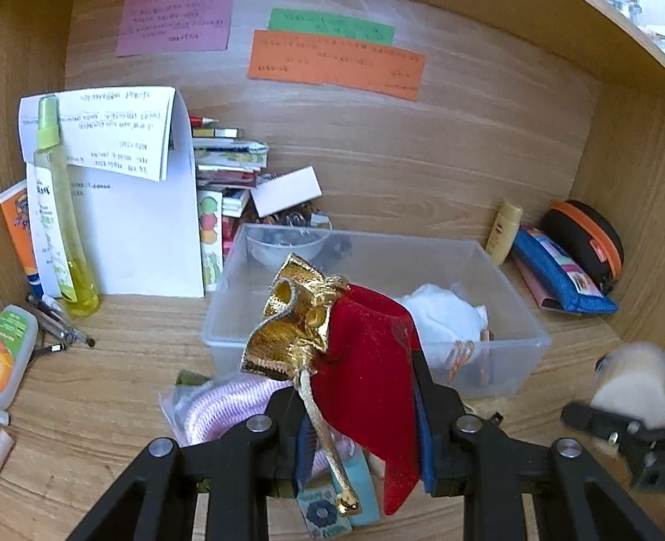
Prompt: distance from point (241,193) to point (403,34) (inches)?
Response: Best guess: 10.5 inches.

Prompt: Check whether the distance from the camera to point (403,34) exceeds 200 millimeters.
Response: yes

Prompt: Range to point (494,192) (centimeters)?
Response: It's roughly 45.5 centimeters from the lens.

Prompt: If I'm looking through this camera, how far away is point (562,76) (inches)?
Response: The depth is 13.7 inches.

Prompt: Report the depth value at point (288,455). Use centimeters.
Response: Around 7.2 centimeters.

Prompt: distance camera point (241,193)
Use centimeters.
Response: Roughly 32.2 centimeters from the viewpoint.

